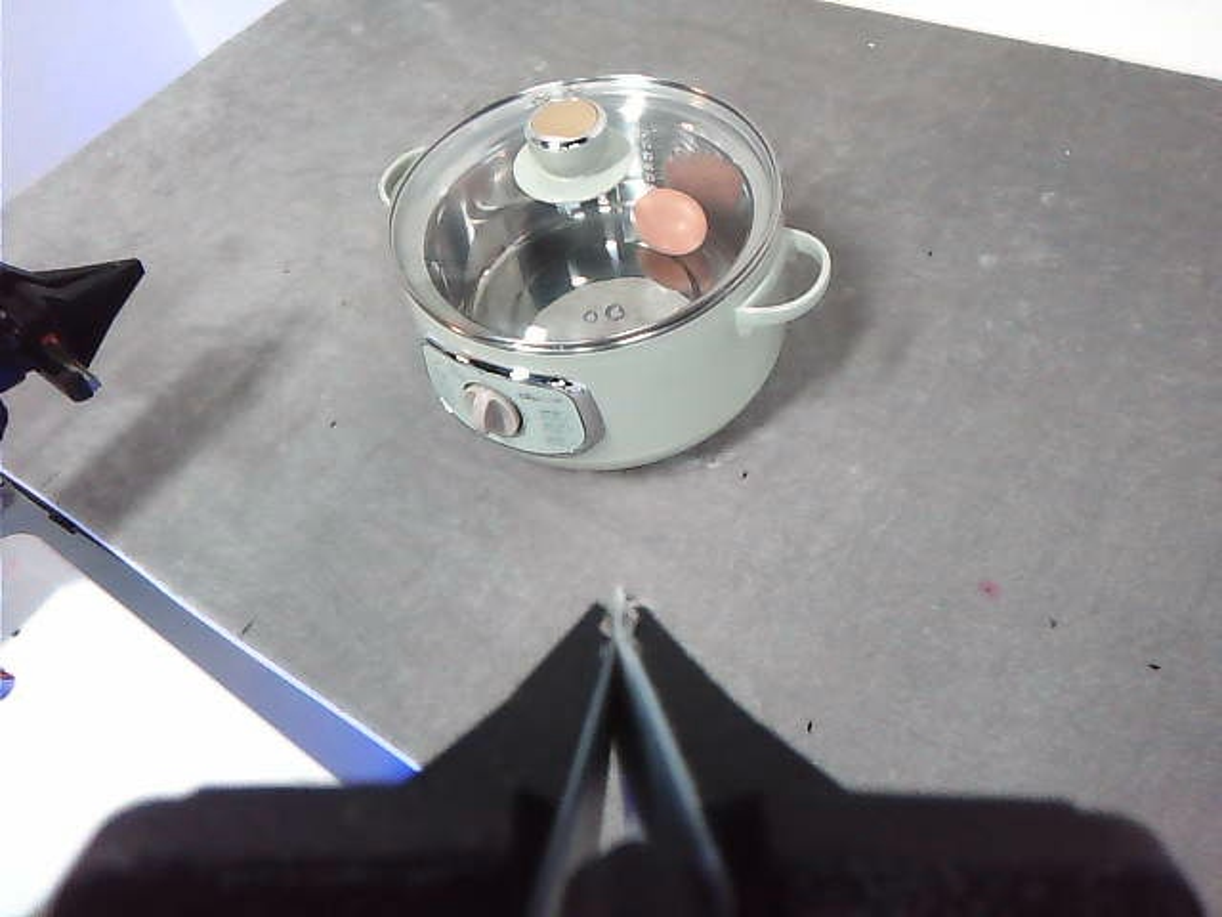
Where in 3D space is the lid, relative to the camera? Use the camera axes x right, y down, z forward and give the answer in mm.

(-85, -142, 615)

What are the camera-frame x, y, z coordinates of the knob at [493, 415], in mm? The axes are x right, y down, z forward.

(-79, -24, 508)

